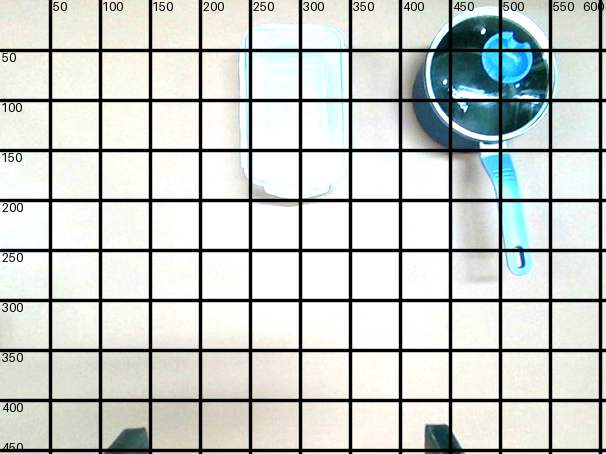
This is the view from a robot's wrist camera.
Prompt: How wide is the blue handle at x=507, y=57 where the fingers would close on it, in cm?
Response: 6.2 centimeters

